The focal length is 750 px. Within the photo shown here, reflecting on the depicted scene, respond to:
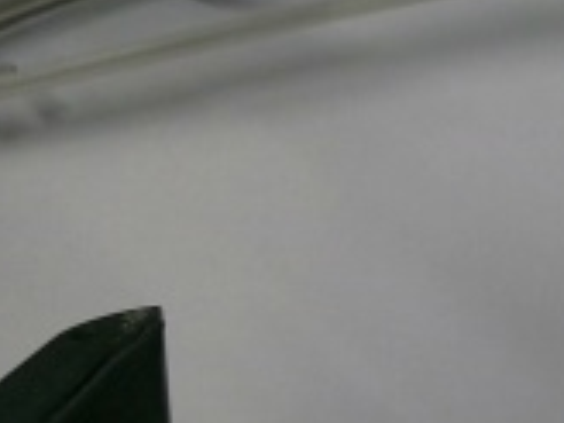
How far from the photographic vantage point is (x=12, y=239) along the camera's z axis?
24.6cm

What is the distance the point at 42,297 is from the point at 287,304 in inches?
2.88

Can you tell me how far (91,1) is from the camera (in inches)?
13.09

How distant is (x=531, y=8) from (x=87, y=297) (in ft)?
0.58

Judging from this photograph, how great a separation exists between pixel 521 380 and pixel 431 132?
92 millimetres

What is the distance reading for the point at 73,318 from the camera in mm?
217

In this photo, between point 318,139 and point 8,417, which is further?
point 318,139

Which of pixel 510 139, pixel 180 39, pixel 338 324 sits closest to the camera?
pixel 338 324

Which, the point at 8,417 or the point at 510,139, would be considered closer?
the point at 8,417

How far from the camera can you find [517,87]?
23.6 cm

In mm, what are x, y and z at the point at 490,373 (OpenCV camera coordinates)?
(49, 38, 169)

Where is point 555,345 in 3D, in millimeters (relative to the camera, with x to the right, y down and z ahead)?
(65, 32, 169)

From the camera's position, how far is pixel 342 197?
222mm

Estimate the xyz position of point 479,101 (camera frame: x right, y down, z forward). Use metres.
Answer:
(0.063, -0.035, 0.236)

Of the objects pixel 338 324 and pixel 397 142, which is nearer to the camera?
pixel 338 324

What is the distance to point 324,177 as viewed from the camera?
23.0 cm

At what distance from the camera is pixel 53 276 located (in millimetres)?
230

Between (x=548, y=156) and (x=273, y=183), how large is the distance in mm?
83

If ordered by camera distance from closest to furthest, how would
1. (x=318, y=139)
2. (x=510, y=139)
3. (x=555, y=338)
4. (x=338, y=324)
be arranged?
(x=555, y=338)
(x=338, y=324)
(x=510, y=139)
(x=318, y=139)

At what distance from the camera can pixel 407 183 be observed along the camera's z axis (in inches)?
8.62

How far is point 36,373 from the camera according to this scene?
3.14 inches

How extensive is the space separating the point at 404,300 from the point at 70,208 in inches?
4.54

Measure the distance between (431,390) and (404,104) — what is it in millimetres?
106
